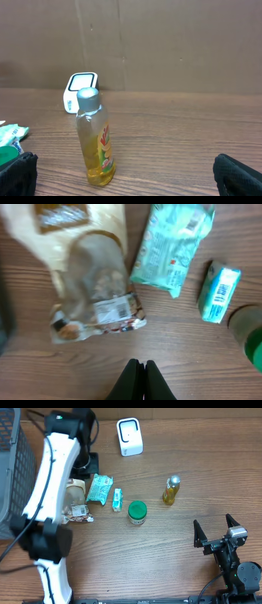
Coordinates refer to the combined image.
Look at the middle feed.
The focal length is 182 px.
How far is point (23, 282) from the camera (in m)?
0.286
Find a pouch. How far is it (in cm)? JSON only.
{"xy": [174, 245], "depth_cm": 23.0}
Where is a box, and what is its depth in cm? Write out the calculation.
Position in the image: (218, 292)
Edge pixels: (205, 321), (227, 265)
Size in the image = √((227 − 205)² + (321 − 265)²) = 60 px
Real size ≈ 7.5 cm
Depth = focal length × real size ÷ size in the image = 182 × 7.5 ÷ 60 = 22.8 cm
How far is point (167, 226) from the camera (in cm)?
22.4
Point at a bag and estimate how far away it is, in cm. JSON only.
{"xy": [94, 287], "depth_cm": 24.7}
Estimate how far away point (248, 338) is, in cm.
23.1
